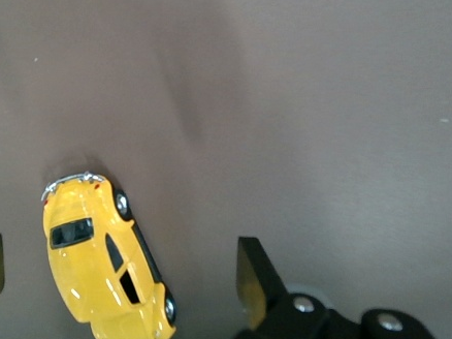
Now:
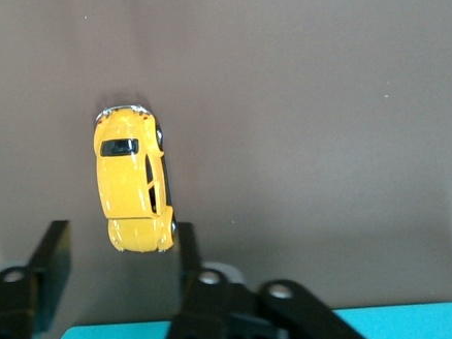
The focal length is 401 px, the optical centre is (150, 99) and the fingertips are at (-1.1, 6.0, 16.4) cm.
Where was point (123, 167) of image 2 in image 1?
[83, 257]
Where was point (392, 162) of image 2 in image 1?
out of view
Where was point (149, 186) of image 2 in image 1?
[119, 274]
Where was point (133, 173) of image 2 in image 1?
[95, 263]
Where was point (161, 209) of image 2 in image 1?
[146, 293]
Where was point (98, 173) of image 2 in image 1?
[53, 270]
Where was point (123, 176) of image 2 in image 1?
[85, 268]
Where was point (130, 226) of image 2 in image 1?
[112, 326]
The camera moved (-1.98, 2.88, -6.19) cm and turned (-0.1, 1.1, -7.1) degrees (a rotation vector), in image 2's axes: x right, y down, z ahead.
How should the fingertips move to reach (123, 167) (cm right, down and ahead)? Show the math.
Same point in image 1: (83, 257)
Lens distortion: small
With the camera's turn undone = (83, 257) rotated by (0.1, -1.1, 7.1) degrees = (56, 247)
Shift in y = 247 − 167 = 80 px
Pixels from centre = 247 − 99 = 148 px
Depth = (focal length × move down − pixels from centre × move ahead) / shift = (401 × 2.88 − 148 × (-6.19)) / 80 = (1154.88 − (-916.12)) / 80 = 2071 / 80 = 25.9 cm
Right of the camera = (x − centre x) × depth / focal length = (123 − 150) × 25.9 / 401 = -1.7 cm
Down from the camera = (y − centre y) × depth / focal length = (167 − 99) × 25.9 / 401 = 4.4 cm
Offset = (right, down, depth) − fingertips = (-1.7, 4.4, 25.9) − (-1.1, 6.0, 16.4) = (-0.6, -1.6, 9.5) cm
Between the fingers? no
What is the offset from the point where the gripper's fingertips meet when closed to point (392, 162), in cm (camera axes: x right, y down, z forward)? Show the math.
Same point in image 1: out of view, so can't triangulate
Depth by eye ≈ 25.5 cm
Right of the camera ≈ 15.6 cm
Down from the camera ≈ 4.0 cm
Offset = (right, down, depth) − fingertips = (15.6, 4.0, 25.5) − (-1.1, 6.0, 16.4) = (16.7, -2.0, 9.1) cm
Between the fingers? no
